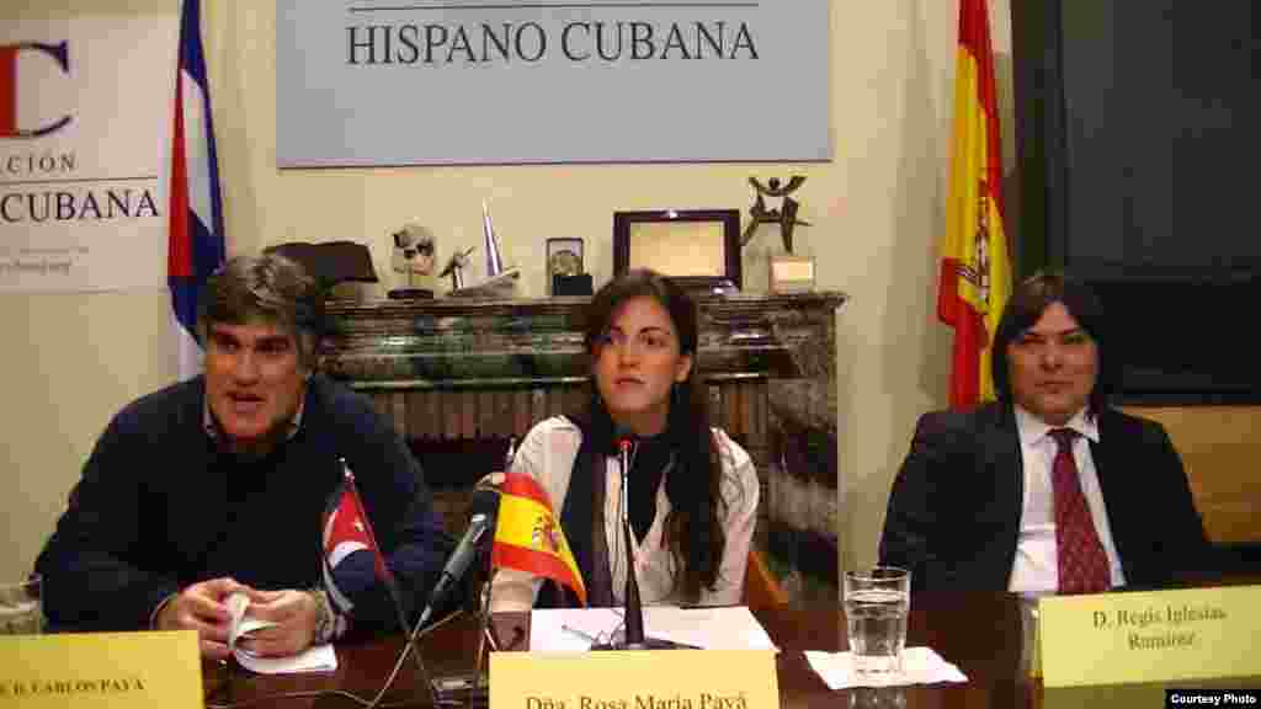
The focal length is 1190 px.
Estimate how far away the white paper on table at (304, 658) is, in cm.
144.3
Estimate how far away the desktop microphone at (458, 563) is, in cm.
126.3
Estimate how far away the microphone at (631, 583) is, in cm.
137.3
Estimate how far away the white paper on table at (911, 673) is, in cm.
132.3
